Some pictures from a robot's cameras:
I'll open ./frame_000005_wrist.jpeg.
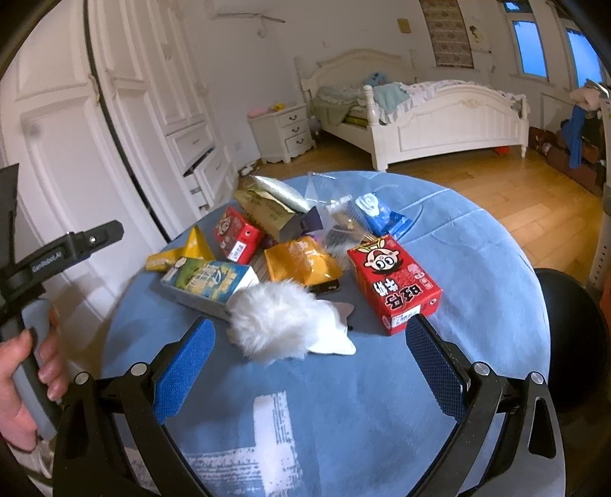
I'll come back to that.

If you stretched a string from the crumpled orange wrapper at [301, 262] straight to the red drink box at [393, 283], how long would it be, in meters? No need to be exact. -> about 0.09 m
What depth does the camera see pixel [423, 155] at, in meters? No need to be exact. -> about 1.46 m
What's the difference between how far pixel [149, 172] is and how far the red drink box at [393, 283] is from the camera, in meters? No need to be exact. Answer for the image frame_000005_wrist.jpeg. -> about 0.50 m
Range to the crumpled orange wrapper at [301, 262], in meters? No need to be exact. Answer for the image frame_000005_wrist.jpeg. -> about 0.23 m
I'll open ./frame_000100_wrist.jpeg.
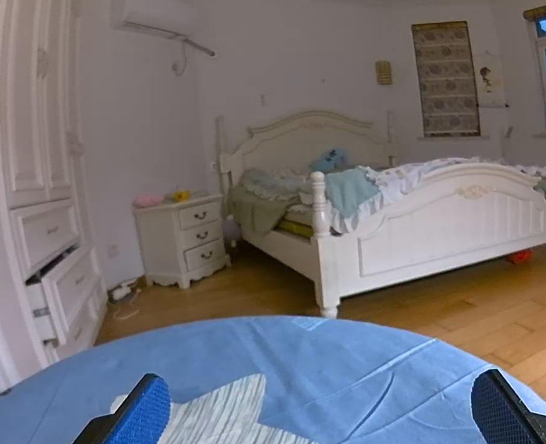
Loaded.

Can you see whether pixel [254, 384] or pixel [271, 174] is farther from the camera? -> pixel [271, 174]
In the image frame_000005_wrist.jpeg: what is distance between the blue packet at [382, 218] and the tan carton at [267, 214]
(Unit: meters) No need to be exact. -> about 0.14 m
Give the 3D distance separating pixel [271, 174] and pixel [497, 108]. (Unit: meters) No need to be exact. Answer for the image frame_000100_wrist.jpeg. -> about 2.55 m
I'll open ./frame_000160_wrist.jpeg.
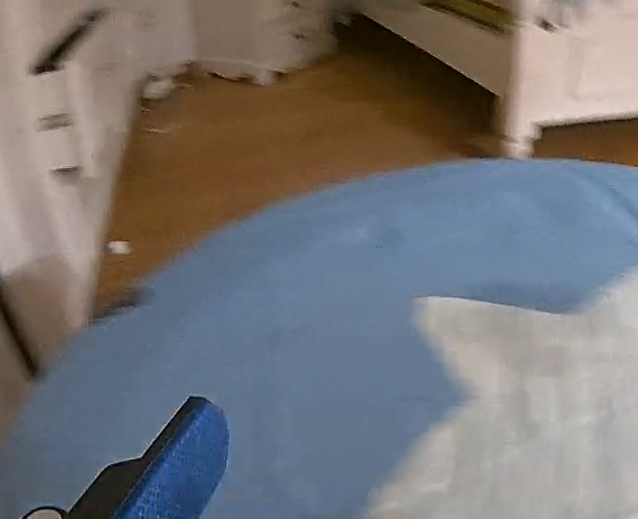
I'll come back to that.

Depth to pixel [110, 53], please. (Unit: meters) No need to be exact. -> about 1.37 m
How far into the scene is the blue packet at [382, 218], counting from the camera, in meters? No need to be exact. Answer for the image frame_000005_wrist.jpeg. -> about 0.28 m
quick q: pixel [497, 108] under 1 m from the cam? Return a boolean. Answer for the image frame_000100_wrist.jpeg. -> false
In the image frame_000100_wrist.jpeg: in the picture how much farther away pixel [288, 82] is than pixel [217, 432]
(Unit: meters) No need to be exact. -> about 3.29 m
